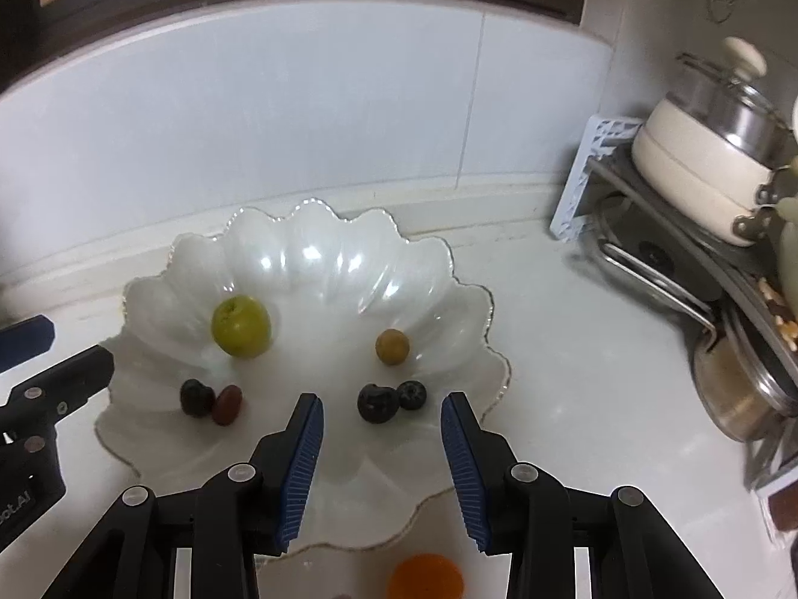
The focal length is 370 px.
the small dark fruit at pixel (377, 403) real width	1.1in
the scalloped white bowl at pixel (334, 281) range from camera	13.0in
